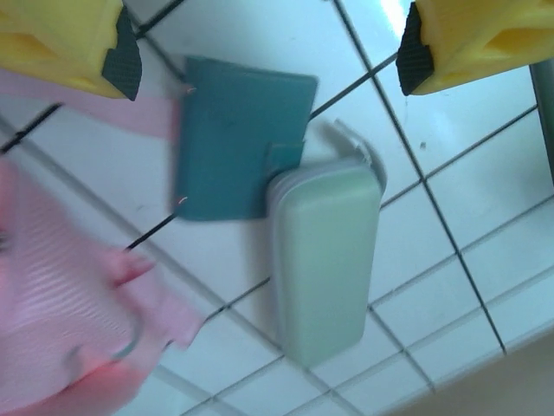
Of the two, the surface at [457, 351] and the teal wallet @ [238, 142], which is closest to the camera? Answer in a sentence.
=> The closer one is the teal wallet @ [238, 142].
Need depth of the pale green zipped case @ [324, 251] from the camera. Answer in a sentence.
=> I'd estimate 9.1 in.
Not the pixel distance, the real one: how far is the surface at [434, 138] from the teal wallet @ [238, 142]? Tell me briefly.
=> Estimated: 5.8 in.
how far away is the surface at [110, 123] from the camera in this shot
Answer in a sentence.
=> It's 8.2 in away.
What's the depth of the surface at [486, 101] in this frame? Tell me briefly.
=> About 9.7 in.
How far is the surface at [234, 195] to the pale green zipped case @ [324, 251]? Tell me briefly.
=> Just about 2.8 in.
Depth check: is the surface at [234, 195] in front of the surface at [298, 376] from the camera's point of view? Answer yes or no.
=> Yes
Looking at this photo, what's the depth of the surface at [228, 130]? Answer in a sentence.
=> It's roughly 8.2 in from the lens.
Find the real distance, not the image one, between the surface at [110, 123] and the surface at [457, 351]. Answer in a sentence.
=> That's roughly 17.4 in.
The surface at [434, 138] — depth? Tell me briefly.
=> Roughly 10.0 in from the viewpoint.
